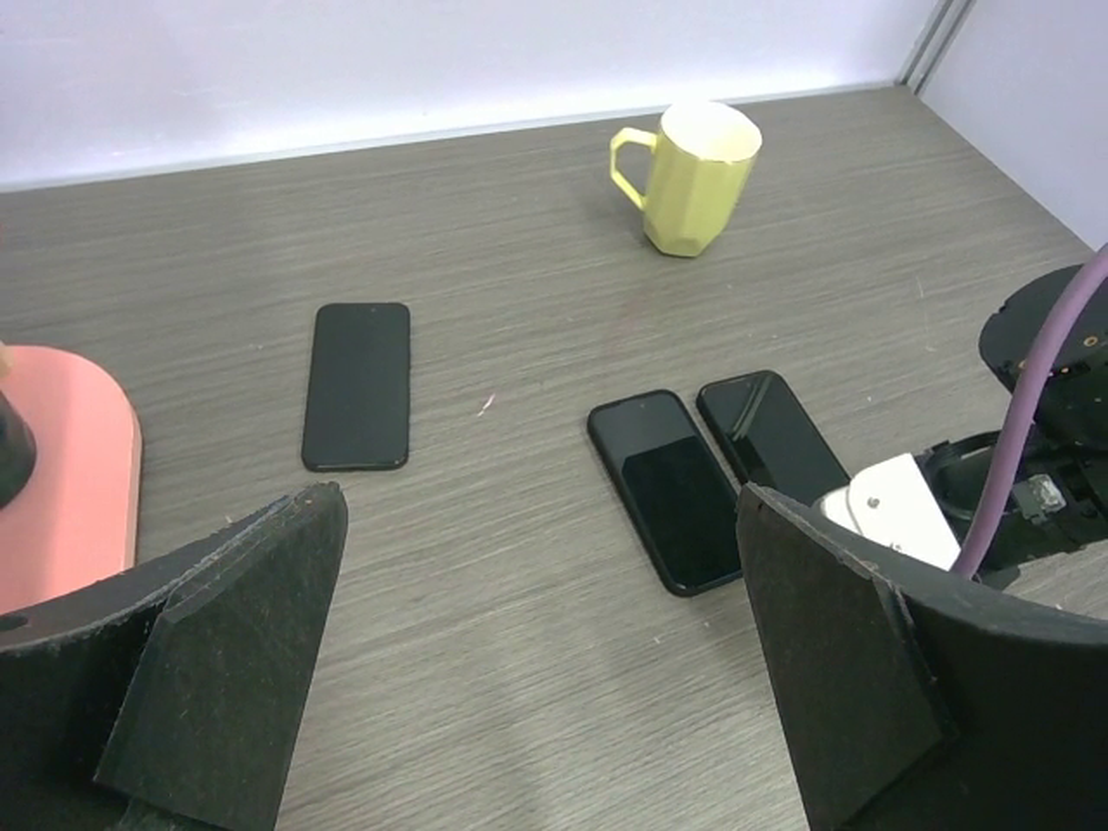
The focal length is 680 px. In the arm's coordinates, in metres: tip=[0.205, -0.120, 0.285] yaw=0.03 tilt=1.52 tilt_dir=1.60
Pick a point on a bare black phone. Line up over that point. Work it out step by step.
Bare black phone: at (774, 449)
Spot straight below the gripper: (491, 752)
Offset right in the picture ≈ 0.195 m
Offset up in the picture ≈ 0.202 m
Picture right, in the arm's axes = (cos(yaw), sin(yaw)) = (cos(0.03), sin(0.03)) = (1.000, 0.030)
Picture up, in the arm's axes = (-sin(yaw), cos(yaw)) = (-0.030, 1.000)
Move = offset right × picture right + offset up × picture up = 0.195 × (1.000, 0.030) + 0.202 × (-0.030, 1.000) = (0.189, 0.208) m
Target = tip + move = (0.205, -0.120) + (0.189, 0.208) = (0.394, 0.088) m
Length of the move = √(0.189² + 0.208²) = 0.281 m
Lined up already (within 0.02 m)? 0.281 ≥ 0.02, so no
